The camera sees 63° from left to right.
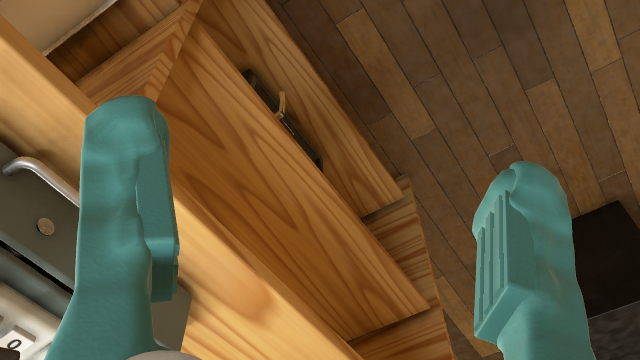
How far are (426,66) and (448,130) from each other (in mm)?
236

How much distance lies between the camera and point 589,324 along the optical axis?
1.61 m

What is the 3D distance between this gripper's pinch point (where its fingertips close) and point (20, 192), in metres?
0.41

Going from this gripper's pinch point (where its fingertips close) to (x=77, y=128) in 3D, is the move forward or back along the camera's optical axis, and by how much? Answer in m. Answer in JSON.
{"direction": "forward", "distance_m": 0.336}

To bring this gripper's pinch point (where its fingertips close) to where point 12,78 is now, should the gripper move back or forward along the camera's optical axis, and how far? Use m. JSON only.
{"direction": "forward", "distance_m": 0.306}

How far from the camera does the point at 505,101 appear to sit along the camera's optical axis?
1570mm

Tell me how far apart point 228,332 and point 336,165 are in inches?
37.66

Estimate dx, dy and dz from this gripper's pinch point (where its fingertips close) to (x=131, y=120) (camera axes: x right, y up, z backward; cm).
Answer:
(-3.9, 0.8, 2.2)

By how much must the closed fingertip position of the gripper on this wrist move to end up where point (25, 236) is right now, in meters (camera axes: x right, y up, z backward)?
(-0.243, -0.049, -0.306)

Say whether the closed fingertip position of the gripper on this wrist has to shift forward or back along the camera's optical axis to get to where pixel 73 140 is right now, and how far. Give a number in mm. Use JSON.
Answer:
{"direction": "forward", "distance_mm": 344}

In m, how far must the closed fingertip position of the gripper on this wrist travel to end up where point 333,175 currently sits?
1.46

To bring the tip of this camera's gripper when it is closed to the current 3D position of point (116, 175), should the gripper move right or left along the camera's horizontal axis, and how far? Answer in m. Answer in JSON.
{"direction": "left", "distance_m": 0.039}

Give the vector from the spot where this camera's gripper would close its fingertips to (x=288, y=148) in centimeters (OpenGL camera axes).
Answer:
(-6.2, 5.7, -87.3)

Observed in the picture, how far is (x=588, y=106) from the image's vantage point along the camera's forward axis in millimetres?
1586

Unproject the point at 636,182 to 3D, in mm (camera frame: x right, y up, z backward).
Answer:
(1067, -8, -1770)

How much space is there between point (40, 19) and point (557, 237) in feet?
3.00

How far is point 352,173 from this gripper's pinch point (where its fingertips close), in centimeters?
145.6

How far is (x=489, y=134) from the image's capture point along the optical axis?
1642 mm

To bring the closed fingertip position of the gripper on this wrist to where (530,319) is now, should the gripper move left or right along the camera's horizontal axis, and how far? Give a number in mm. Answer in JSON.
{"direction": "right", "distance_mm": 33}

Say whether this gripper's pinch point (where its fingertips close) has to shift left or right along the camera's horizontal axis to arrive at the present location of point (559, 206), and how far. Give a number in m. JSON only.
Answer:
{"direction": "right", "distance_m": 0.048}
